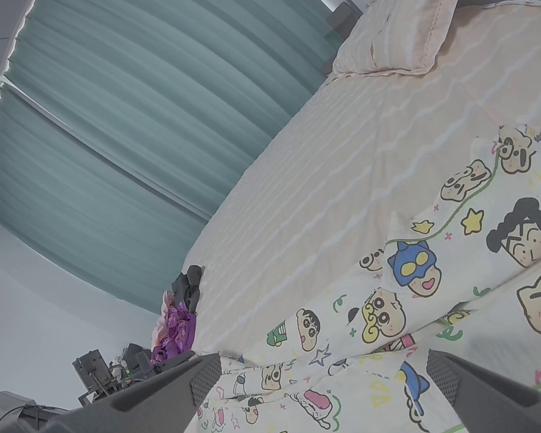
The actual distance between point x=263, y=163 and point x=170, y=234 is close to 126.3 centimetres.
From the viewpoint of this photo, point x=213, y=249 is 97.5 centimetres away.
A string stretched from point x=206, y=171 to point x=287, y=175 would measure 119.3 centimetres.
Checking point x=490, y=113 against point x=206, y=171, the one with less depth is point x=490, y=113.
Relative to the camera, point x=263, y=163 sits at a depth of 109.5 centimetres.
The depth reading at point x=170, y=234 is 193.9 centimetres.
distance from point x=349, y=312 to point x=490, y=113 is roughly 28.7 centimetres
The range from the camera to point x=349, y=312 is 19.2 centimetres.
